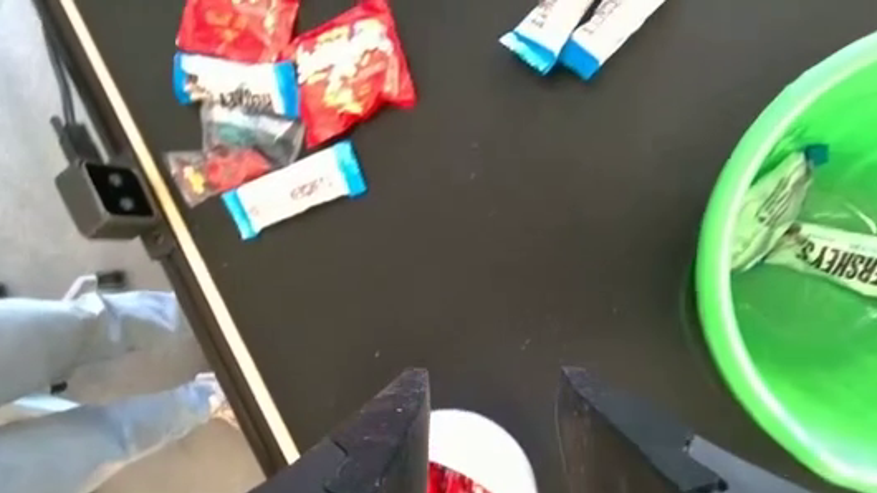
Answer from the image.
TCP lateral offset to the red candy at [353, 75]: Left: 7 centimetres
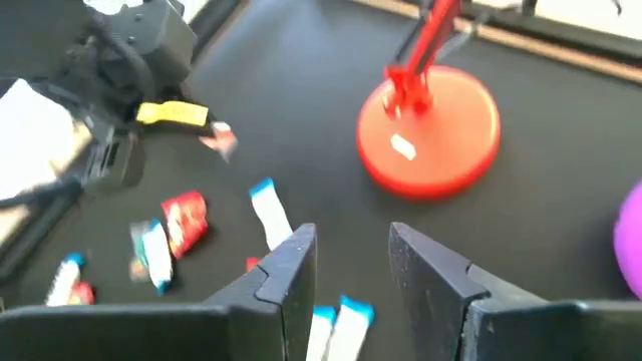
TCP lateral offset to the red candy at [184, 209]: Left: 20 centimetres
